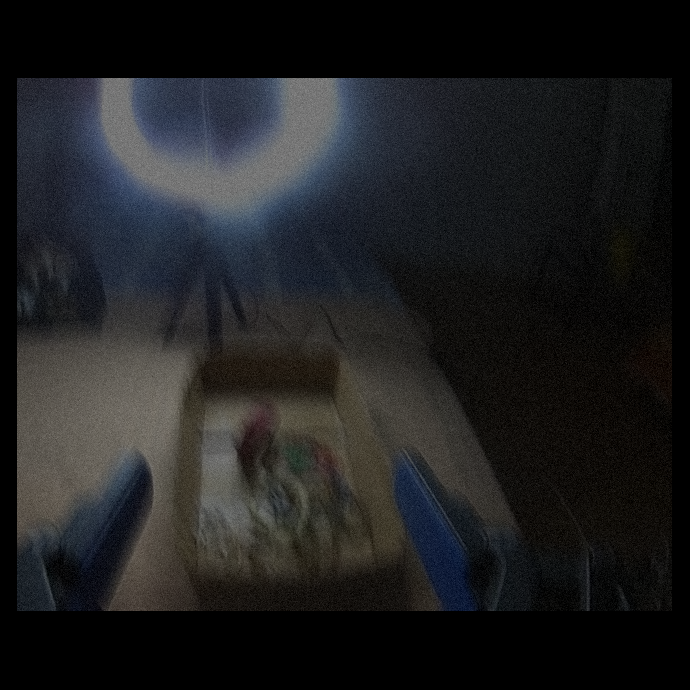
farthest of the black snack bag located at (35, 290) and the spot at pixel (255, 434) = the black snack bag located at (35, 290)
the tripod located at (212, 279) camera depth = 0.46 metres
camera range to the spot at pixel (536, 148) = 1.66 metres
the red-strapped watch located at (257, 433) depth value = 0.34 metres
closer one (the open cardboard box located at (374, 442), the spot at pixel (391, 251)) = the open cardboard box located at (374, 442)
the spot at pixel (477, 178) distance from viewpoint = 1.74 metres
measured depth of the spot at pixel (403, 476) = 0.11 metres
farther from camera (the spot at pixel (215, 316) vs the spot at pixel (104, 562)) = the spot at pixel (215, 316)
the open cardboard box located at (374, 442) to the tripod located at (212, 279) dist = 0.28 metres
